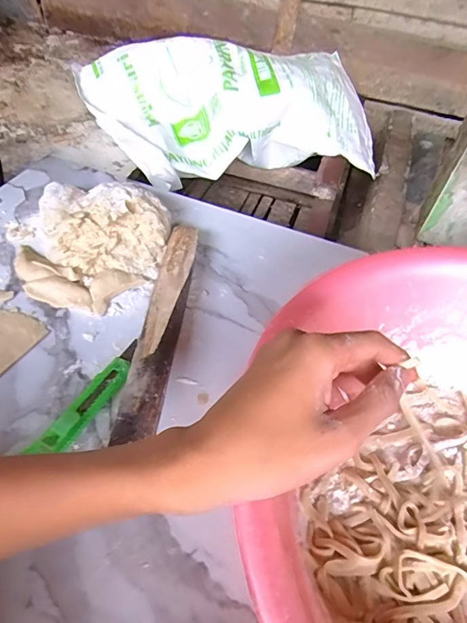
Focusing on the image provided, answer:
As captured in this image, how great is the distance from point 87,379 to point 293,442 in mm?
250

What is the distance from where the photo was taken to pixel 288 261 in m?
0.515

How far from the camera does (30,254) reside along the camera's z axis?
48.2cm

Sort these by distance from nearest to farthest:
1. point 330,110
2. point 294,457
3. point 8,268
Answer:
point 294,457, point 8,268, point 330,110

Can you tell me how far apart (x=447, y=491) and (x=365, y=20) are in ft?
4.608

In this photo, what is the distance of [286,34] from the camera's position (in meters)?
1.358

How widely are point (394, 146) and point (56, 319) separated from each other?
1068 mm

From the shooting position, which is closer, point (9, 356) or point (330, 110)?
point (9, 356)

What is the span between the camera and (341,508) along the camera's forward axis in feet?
1.143

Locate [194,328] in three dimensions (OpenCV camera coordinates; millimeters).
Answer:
(-40, 18, 440)

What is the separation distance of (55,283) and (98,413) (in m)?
0.161

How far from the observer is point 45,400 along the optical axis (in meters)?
0.380

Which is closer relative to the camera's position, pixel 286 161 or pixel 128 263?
pixel 128 263

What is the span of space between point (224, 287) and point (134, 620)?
31.2 cm

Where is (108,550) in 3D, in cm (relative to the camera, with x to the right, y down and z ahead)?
(-9.0, 17.2, 30.9)

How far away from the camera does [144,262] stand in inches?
19.45

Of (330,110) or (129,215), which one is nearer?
(129,215)

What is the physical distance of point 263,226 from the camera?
558 mm

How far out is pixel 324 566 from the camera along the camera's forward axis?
30.4 centimetres

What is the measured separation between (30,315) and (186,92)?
2.526 feet

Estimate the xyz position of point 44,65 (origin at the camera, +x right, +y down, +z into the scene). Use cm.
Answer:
(-56.4, -73.4, 127.9)

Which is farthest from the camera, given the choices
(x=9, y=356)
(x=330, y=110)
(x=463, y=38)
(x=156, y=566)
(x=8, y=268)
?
(x=463, y=38)

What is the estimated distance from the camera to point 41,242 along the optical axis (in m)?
0.522
